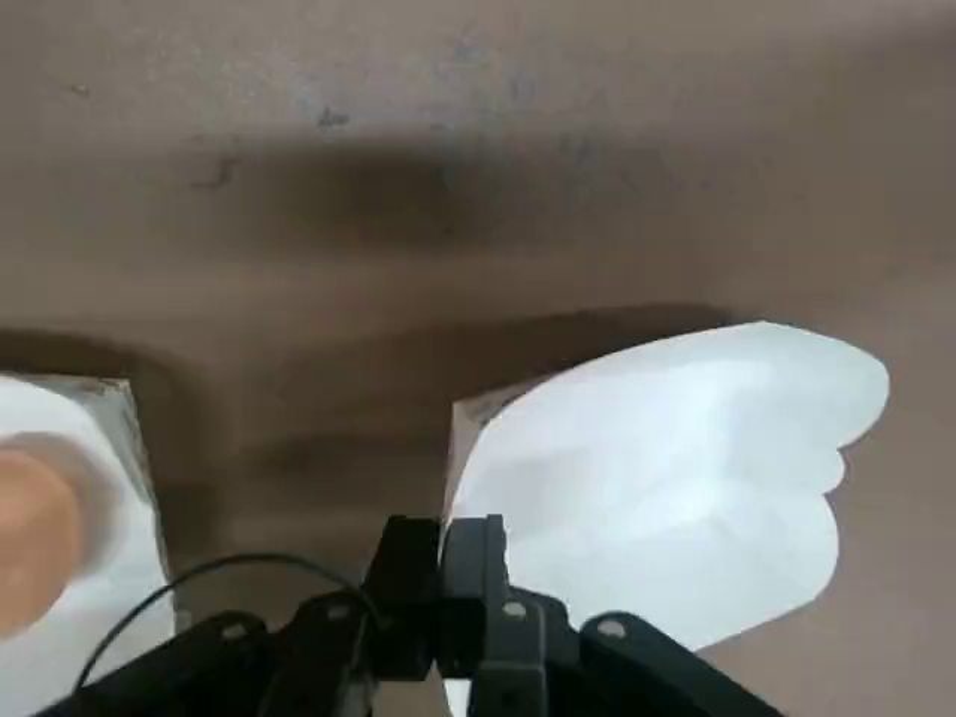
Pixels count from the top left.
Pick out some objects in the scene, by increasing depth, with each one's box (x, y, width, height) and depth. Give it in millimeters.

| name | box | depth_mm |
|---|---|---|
| orange round object | [0, 450, 82, 186] | 165 |
| white paper | [0, 376, 175, 341] | 189 |
| white paper | [451, 323, 438, 327] | 225 |

